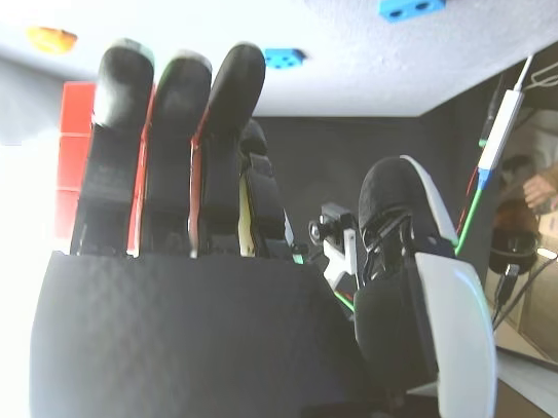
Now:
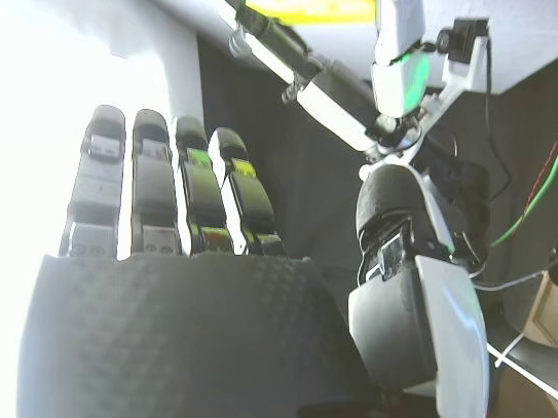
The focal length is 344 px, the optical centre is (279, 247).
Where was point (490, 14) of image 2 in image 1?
[403, 63]
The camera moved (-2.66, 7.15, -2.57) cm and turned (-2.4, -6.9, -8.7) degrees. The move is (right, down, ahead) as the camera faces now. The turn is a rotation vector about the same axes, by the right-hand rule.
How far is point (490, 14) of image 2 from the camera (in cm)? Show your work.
In image 1: (403, 63)
Lens distortion: too large to triangulate
Depth by eye ≈ 39.8 cm
